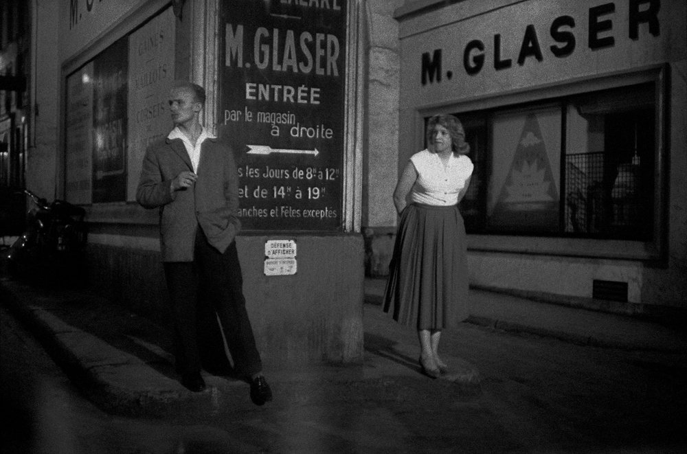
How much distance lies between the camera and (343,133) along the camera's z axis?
655cm

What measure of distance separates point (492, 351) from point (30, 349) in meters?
4.31

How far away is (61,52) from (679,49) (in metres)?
8.64

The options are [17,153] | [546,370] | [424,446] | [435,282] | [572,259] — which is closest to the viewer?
[424,446]

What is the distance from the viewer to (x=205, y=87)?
19.7 ft

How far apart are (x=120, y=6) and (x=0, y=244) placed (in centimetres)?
1113

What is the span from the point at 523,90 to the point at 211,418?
9.43 meters

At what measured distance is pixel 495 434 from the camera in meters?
4.90

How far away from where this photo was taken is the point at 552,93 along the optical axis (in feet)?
41.8

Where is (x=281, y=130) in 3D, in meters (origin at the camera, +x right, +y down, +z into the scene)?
(-0.47, -0.73, 6.27)

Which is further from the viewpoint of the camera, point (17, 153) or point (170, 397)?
point (17, 153)

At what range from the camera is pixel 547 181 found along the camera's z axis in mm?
12984

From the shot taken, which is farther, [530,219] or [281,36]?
[530,219]

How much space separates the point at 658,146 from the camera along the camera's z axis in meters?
10.9

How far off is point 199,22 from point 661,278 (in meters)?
7.44

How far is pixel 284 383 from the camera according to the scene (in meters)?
5.47

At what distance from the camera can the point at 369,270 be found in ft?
51.6

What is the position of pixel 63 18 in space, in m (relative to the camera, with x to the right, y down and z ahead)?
(-4.16, -3.11, 12.41)

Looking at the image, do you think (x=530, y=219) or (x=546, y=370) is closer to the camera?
(x=546, y=370)

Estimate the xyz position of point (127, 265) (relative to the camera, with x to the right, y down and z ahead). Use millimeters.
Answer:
(-2287, 407, 8828)

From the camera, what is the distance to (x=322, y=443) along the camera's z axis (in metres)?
4.59

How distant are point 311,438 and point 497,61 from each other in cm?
1005

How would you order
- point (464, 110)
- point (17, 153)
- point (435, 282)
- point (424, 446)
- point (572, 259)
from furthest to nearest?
point (17, 153) > point (464, 110) > point (572, 259) > point (435, 282) > point (424, 446)
